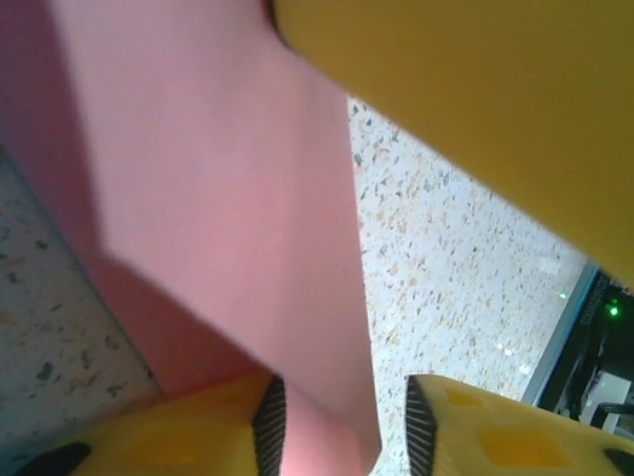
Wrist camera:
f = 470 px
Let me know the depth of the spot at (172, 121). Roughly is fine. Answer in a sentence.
Along the camera's viewing axis, the spot at (172, 121) is 3 in out.
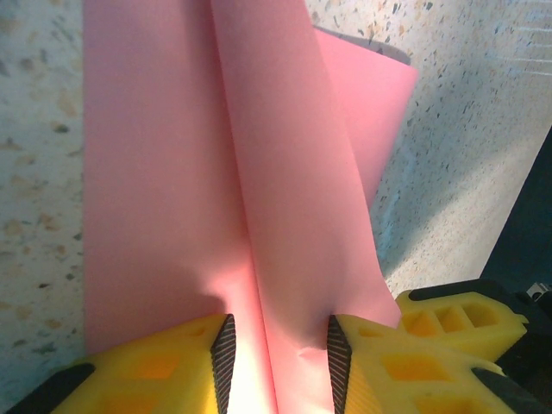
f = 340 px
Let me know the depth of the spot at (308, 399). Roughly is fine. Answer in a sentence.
Along the camera's viewing axis, the spot at (308, 399) is 4 in out.
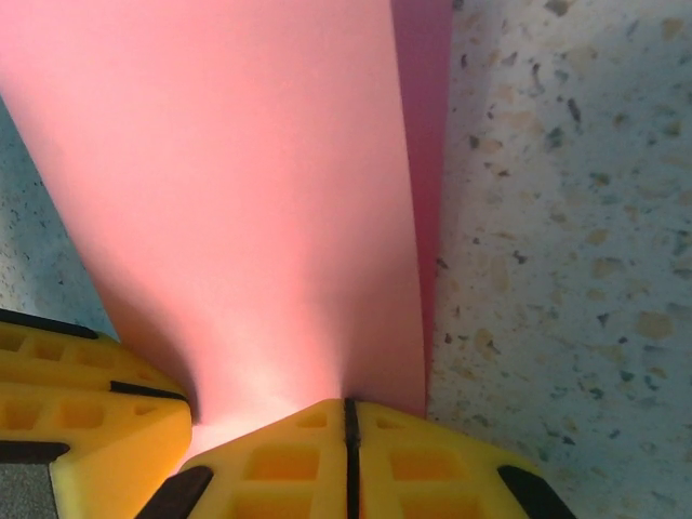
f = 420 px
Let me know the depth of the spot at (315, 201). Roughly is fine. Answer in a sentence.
Along the camera's viewing axis, the spot at (315, 201) is 3 in out.
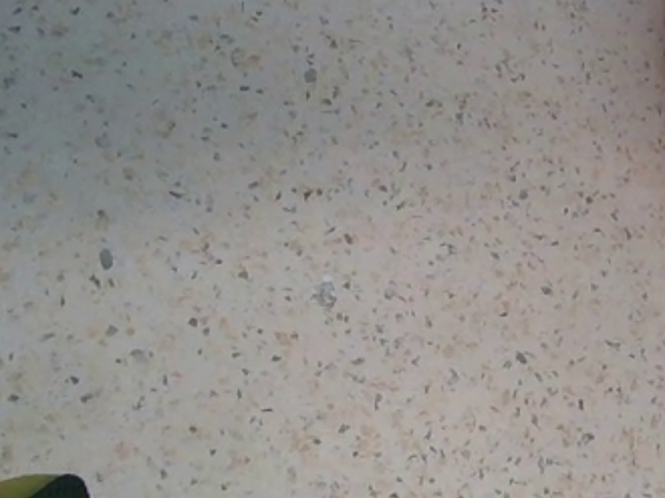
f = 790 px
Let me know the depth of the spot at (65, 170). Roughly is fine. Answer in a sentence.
Along the camera's viewing axis, the spot at (65, 170) is 9 in out.
